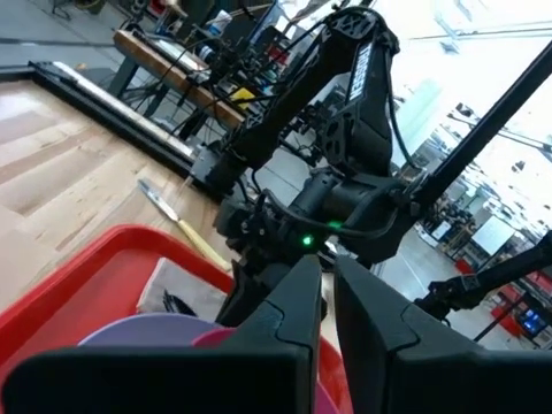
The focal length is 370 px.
[INFO] the spot at (374,368) camera depth: 2.9 inches
[INFO] the spot at (121,217) depth value: 19.5 inches
[INFO] depth of the spot at (330,385): 18.6 inches
[INFO] the spot at (55,56) or the spot at (397,391) farther away: The spot at (55,56)
[INFO] the spot at (545,17) depth estimate: 146.7 inches
[INFO] distance from camera to the spot at (224,213): 15.0 inches
